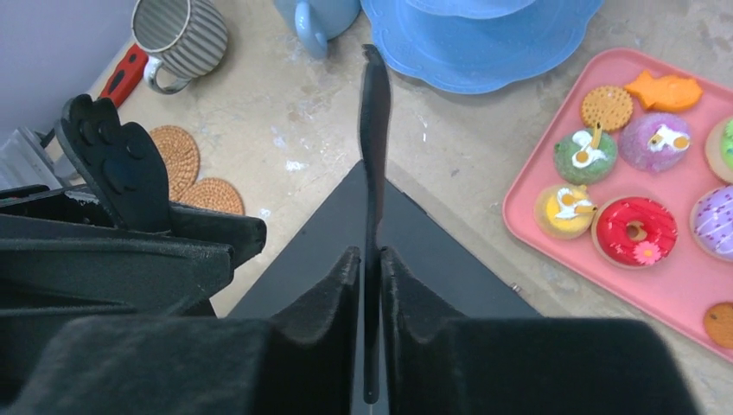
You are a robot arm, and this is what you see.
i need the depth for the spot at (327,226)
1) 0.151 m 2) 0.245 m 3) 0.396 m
3) 0.396 m
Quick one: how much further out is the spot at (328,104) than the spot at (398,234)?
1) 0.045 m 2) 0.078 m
2) 0.078 m
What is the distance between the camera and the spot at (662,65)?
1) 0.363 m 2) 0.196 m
1) 0.363 m
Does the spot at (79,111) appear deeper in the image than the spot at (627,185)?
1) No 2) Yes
1) No
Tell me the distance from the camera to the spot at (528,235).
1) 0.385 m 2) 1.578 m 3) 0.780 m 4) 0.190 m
1) 0.385 m
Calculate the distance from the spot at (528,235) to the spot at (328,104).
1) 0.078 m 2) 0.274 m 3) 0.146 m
2) 0.274 m
